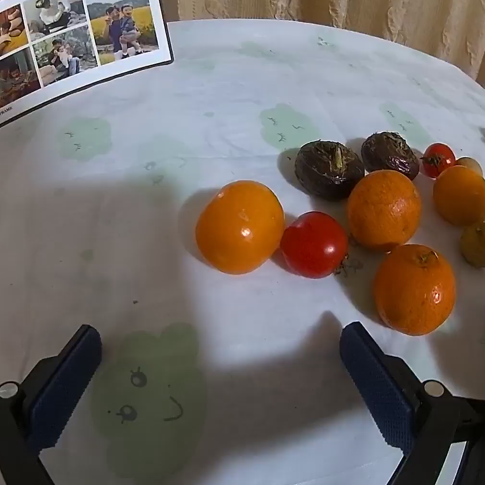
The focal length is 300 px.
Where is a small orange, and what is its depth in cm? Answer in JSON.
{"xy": [240, 228], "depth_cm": 10.4}
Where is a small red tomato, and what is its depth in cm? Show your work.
Location: (314, 246)
Edges: (293, 222), (336, 269)
Size in the image = sqrt((336 - 293)**2 + (269 - 222)**2) = 64 px
Real size ~ 2.6 cm
Depth = focal length * real size / size in the image = 300 * 2.6 / 64 = 12.2 cm
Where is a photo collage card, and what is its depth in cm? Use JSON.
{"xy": [91, 25], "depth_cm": 21.9}
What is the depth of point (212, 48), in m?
0.305
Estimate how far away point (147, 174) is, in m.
0.167
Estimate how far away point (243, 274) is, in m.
0.128
